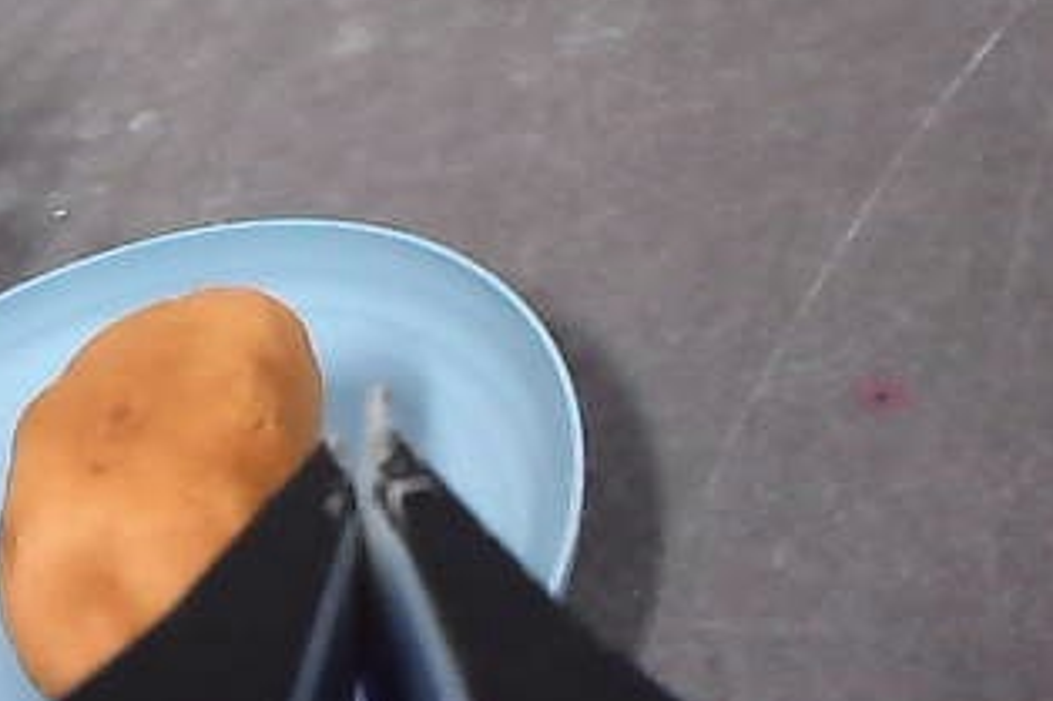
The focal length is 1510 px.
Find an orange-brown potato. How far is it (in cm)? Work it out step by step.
Pixel: (186, 407)
Edge pixels: (5, 609), (283, 309)
Size in the image = √((283 - 5)² + (609 - 309)²) = 409 px
Real size ≈ 7.7 cm
Depth = focal length · real size / size in the image = 1510 · 7.7 / 409 = 28.4 cm
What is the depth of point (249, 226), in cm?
37.1
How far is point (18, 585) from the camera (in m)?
0.255
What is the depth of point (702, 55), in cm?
42.2
